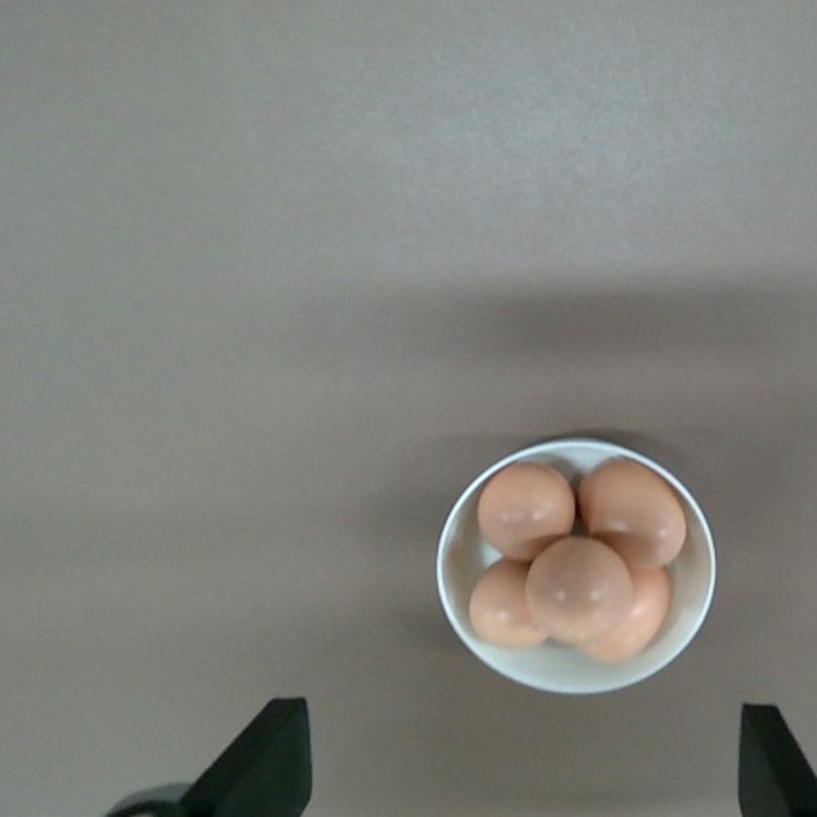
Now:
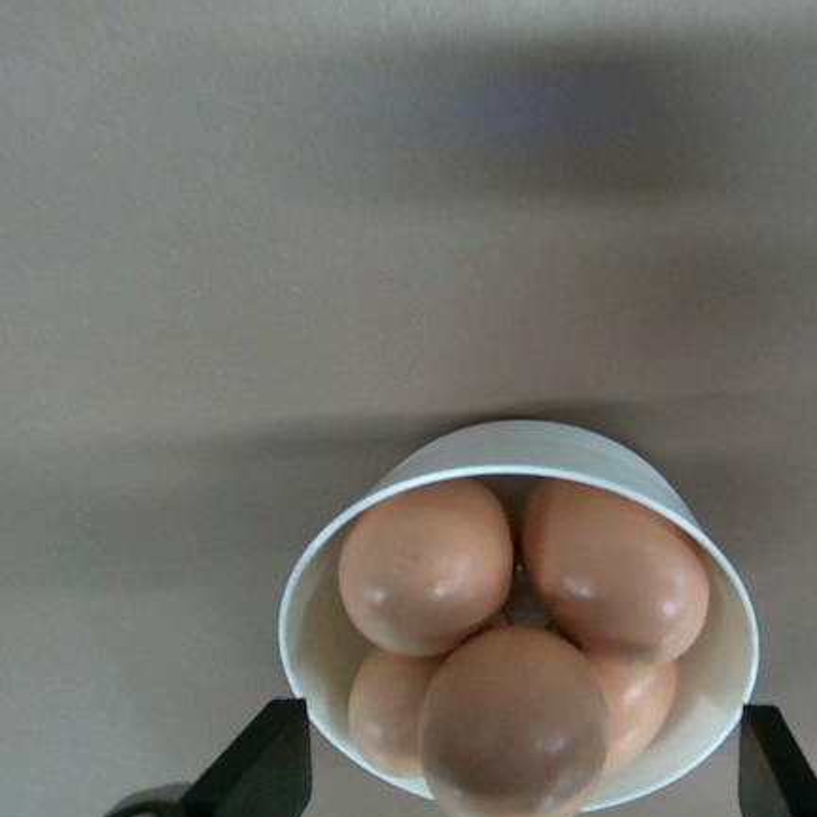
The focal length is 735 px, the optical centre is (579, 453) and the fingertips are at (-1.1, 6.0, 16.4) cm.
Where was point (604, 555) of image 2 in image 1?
[628, 502]
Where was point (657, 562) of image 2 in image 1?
[658, 505]
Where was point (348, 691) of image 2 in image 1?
[470, 595]
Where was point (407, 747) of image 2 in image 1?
[511, 622]
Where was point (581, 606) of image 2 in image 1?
[615, 530]
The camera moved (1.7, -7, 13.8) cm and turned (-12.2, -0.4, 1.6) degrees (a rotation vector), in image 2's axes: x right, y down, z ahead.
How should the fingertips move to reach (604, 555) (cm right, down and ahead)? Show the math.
Same point in image 1: (628, 502)
Lens distortion: small
Corrected for the turn = (628, 502) rotated by (12.2, 0.4, -1.6) degrees = (633, 343)
Parallax in y = 343 − 555 = -212 px
Pixels from centre = 343 − 453 = -110 px
Depth = (focal length × move down − pixels from centre × move ahead) ÷ parallax = (735 × (-7) − (-110) × 13.8) ÷ (-212) = (-5145 − (-1518)) ÷ (-212) = -3627 ÷ (-212) = 17.1 cm
Right of the camera = (x − centre x) × depth ÷ focal length = (604 − 579) × 17.1 ÷ 735 = 0.6 cm
Down from the camera = (y − centre y) × depth ÷ focal length = (555 − 453) × 17.1 ÷ 735 = 2.4 cm
Offset = (right, down, depth) − fingertips = (0.6, 2.4, 17.1) − (-1.1, 6.0, 16.4) = (1.7, -3.6, 0.7) cm
Between the fingers? no
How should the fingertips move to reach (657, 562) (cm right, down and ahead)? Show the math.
Same point in image 1: (658, 505)
Lens distortion: small
Corrected for the turn = (658, 505) rotated by (12.2, 0.4, -1.6) degrees = (663, 345)
Parallax in y = 345 − 562 = -217 px
Pixels from centre = 345 − 453 = -108 px
Depth = (focal length × move down − pixels from centre × move ahead) ÷ parallax = (735 × (-7) − (-108) × 13.8) ÷ (-217) = (-5145 − (-1490.4)) ÷ (-217) = -3654.6 ÷ (-217) = 16.8 cm
Right of the camera = (x − centre x) × depth ÷ focal length = (657 − 579) × 16.8 ÷ 735 = 1.8 cm
Down from the camera = (y − centre y) × depth ÷ focal length = (562 − 453) × 16.8 ÷ 735 = 2.5 cm
Offset = (right, down, depth) − fingertips = (1.8, 2.5, 16.8) − (-1.1, 6.0, 16.4) = (2.9, -3.5, 0.4) cm
Between the fingers? no
